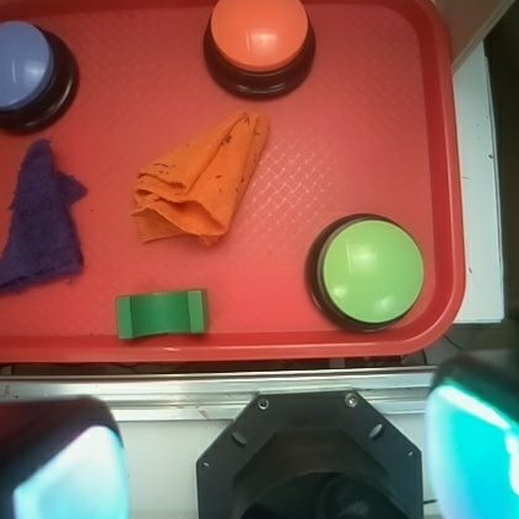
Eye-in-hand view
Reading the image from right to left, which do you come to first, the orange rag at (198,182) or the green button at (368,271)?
the green button
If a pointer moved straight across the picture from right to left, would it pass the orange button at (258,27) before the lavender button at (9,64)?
yes
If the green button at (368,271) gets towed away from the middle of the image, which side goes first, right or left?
right
